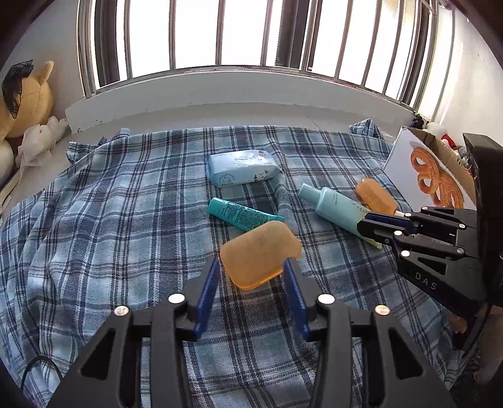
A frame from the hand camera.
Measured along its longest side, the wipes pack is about 81 millimetres.
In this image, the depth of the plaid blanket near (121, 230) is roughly 167 millimetres.
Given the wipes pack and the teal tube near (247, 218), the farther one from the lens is the wipes pack.
